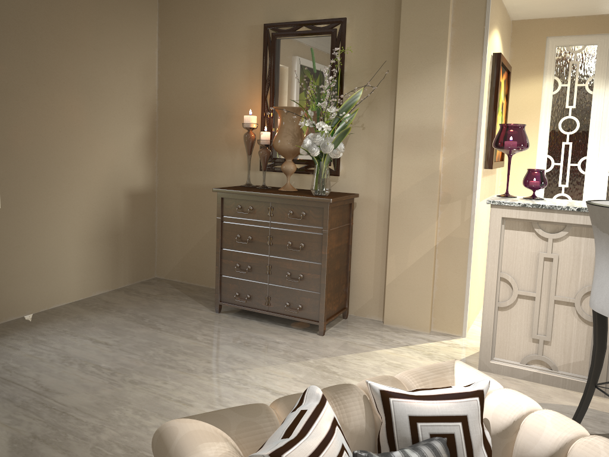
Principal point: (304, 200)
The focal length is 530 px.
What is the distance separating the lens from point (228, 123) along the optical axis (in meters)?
3.79

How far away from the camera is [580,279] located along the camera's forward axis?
8.09 ft

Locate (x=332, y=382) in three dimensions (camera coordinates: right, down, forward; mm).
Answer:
(133, 857, 2482)

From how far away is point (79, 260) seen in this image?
3540 millimetres

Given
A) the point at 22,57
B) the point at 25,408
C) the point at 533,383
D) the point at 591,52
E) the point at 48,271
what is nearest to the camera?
the point at 25,408

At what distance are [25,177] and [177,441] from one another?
2.64 metres

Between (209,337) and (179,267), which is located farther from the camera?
(179,267)

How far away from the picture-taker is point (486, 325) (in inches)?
104

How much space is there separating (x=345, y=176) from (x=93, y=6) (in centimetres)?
200

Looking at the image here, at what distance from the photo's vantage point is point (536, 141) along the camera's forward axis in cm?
387

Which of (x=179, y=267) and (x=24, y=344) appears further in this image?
(x=179, y=267)

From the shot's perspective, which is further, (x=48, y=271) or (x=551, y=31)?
(x=551, y=31)

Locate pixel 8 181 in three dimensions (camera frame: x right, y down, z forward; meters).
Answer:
(-1.71, -0.11, 3.05)

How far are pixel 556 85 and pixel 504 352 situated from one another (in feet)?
6.96

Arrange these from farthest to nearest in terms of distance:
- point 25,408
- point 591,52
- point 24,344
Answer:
point 591,52, point 24,344, point 25,408

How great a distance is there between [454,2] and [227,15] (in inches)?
62.2

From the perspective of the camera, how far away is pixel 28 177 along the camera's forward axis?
3.16 m

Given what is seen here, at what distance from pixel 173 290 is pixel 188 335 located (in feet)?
3.11

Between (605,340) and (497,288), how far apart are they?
64 centimetres

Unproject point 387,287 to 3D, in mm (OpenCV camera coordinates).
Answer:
(516, 544, 3276)

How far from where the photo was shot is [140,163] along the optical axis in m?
3.96

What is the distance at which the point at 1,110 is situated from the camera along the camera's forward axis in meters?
2.98

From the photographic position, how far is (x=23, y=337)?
289cm
